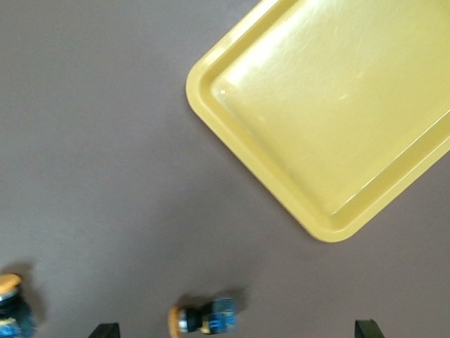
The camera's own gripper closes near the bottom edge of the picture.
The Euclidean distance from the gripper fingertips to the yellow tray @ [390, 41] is forty centimetres.
